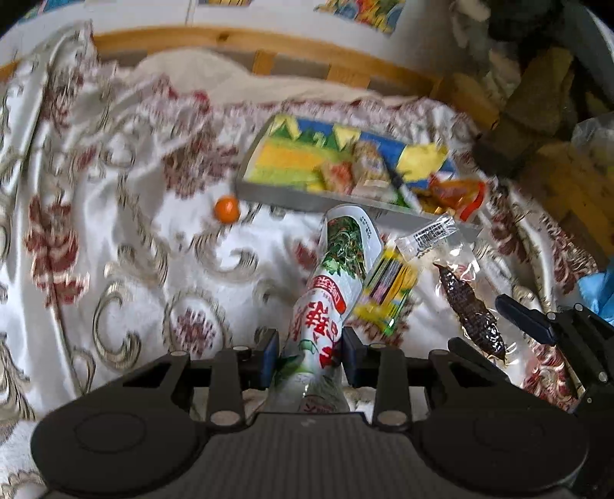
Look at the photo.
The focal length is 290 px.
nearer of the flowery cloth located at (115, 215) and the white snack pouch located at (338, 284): the white snack pouch
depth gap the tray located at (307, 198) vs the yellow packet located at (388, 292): 53 millimetres
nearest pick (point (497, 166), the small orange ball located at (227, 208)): the small orange ball located at (227, 208)
